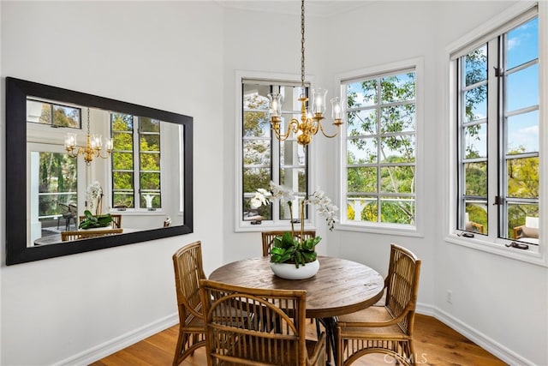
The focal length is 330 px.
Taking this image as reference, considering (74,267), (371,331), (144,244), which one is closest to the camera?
(371,331)

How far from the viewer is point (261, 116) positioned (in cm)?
373

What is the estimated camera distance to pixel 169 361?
241cm

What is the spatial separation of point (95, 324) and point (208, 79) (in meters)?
2.45

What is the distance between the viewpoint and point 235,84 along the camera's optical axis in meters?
3.58

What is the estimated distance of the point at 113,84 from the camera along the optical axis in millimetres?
2551

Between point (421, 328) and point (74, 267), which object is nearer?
point (74, 267)

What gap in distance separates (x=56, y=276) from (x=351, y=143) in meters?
3.02

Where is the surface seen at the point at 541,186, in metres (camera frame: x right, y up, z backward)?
(1.73, -0.02, -2.10)

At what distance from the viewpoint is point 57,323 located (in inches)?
86.1

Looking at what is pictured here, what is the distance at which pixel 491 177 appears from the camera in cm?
262

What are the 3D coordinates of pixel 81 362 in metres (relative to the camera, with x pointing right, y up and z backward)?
(-1.37, -1.28, -2.32)

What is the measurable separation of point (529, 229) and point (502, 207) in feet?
0.90

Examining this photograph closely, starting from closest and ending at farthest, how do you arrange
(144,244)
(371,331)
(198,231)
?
(371,331)
(144,244)
(198,231)

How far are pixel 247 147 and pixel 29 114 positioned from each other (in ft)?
6.80

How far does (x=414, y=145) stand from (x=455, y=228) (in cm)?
91

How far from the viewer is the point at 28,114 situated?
2031 millimetres

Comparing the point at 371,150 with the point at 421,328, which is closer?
the point at 421,328

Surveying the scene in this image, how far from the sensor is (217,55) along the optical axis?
3.51 m

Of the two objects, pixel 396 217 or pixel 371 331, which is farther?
pixel 396 217

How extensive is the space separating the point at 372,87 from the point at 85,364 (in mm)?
3639

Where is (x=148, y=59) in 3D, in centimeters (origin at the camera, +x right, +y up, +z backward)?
(-109, 107, -283)

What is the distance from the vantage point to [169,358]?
2451 mm
